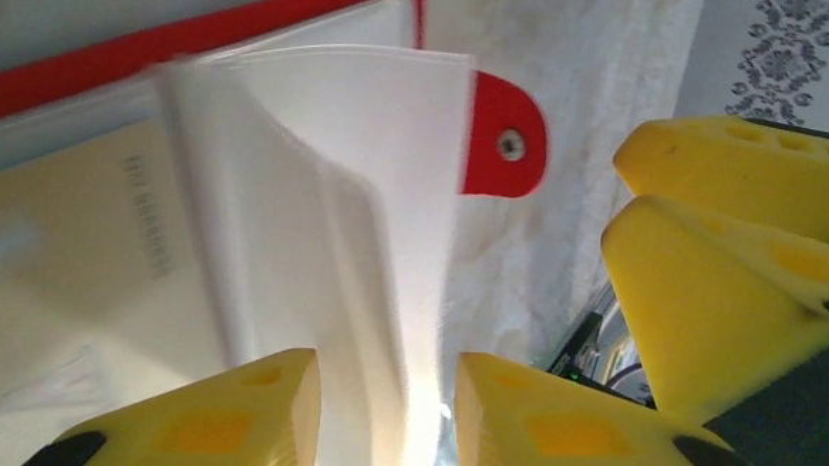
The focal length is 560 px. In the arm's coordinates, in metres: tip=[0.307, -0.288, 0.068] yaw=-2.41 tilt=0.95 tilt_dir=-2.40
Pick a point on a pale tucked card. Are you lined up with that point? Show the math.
Pale tucked card: pixel (74, 313)
Going straight down, the gripper lands at: (219, 286)
Offset right in the picture ~ -0.029 m
Offset up in the picture ~ 0.011 m, after correcting for the viewing angle (in raw pixels, the point is below the landing spot)
Picture right, in the arm's axes = (cos(yaw), sin(yaw)) = (cos(-2.41), sin(-2.41)) = (-0.744, -0.668)
Picture up, in the arm's axes = (-sin(yaw), cos(yaw)) = (0.668, -0.744)
Move = offset right * picture right + offset up * picture up = -0.029 * (-0.744, -0.668) + 0.011 * (0.668, -0.744) = (0.029, 0.011) m
Goal = tip + move = (0.307, -0.288) + (0.029, 0.011) = (0.336, -0.277) m
Distance to move = sqrt(0.029**2 + 0.011**2) = 0.031 m
Lined up (within 0.02 m)? 0.031 >= 0.02, so no
